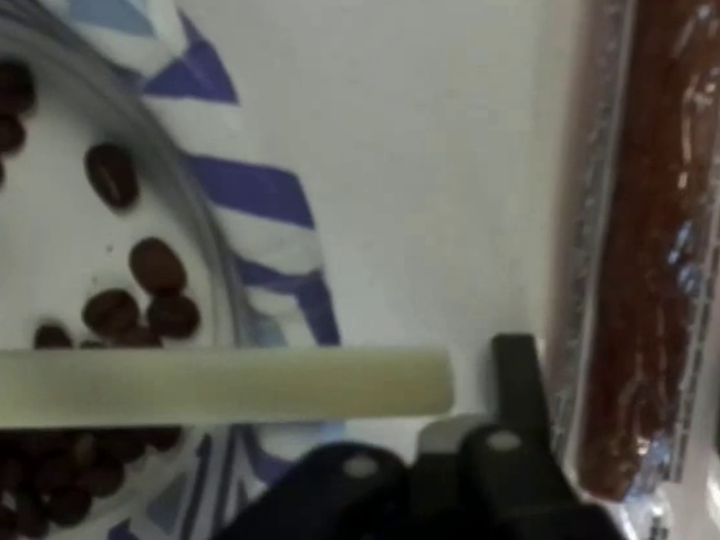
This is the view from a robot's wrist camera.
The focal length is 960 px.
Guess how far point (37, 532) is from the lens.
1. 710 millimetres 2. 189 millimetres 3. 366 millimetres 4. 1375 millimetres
2
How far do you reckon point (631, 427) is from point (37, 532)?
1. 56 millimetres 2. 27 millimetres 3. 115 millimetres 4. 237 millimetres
3
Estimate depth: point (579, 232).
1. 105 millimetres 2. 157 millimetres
2
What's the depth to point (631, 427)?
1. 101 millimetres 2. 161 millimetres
2
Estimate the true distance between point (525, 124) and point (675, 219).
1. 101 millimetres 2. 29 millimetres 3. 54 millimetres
2
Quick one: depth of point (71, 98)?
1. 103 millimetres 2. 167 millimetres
2
